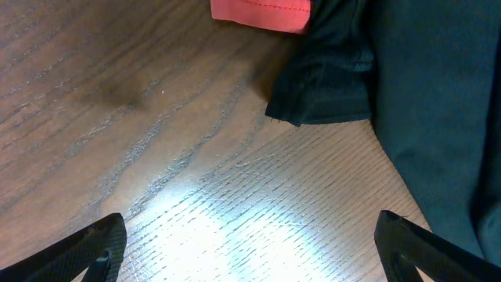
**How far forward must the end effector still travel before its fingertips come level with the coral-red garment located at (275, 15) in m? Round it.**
0.08 m

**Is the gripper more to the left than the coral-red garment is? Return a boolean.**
true

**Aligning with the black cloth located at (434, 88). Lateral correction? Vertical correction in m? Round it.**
0.12 m right; 0.03 m up

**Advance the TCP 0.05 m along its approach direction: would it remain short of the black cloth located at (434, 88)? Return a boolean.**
true

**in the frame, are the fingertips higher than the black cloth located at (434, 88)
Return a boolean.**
false

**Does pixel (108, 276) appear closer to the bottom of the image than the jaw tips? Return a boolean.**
true

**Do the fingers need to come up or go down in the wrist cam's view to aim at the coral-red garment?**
up

